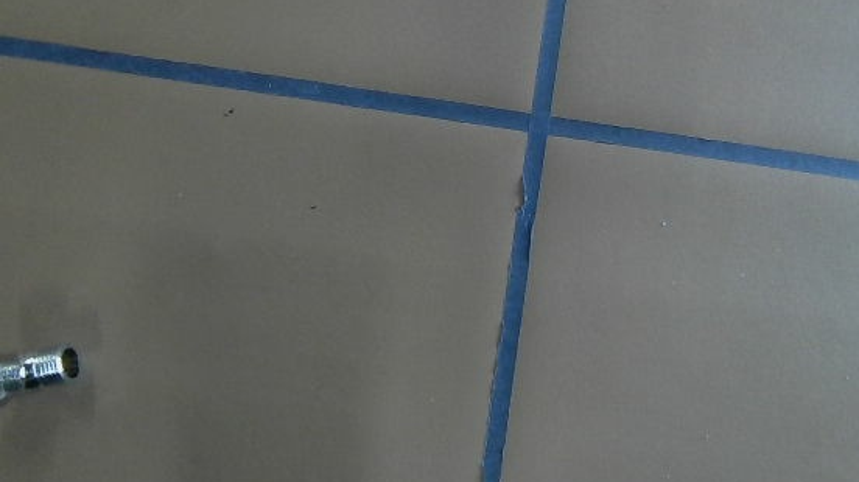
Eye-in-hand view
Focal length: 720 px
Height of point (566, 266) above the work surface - 0 mm
